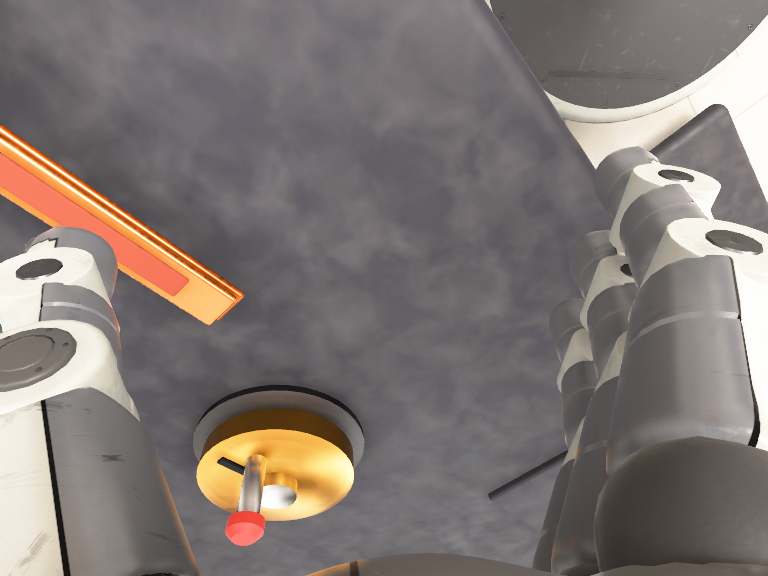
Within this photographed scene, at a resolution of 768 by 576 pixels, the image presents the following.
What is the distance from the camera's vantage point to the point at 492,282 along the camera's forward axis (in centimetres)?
41.3

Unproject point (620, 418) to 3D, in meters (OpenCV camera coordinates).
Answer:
(0.032, 0.018, 0.060)

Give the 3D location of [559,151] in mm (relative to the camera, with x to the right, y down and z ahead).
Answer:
(137, -107, 348)

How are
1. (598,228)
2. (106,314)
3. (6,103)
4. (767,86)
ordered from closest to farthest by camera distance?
(106,314) < (6,103) < (598,228) < (767,86)

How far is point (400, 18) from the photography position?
0.947 feet

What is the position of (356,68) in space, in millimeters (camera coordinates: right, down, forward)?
(-19, -149, 303)

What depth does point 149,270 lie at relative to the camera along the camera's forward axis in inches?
12.19

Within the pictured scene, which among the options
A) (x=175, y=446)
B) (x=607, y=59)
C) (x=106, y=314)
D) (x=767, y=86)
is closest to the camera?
(x=106, y=314)

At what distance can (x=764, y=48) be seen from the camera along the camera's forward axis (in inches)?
41.35

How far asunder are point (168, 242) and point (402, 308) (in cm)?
20.6

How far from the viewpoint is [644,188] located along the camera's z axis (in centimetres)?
11.8

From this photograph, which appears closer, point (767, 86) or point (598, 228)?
point (598, 228)

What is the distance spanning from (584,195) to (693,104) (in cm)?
102.7

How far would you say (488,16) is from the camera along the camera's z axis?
0.298m

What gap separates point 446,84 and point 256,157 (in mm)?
147

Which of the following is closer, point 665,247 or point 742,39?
point 665,247

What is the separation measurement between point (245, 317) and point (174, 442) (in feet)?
0.657

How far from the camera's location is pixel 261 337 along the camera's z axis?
0.426 meters

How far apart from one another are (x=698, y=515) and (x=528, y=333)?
1.402 ft

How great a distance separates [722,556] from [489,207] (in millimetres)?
347

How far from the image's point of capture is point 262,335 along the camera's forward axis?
16.71 inches

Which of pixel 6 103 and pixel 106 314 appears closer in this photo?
pixel 106 314

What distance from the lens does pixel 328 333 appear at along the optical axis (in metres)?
0.430
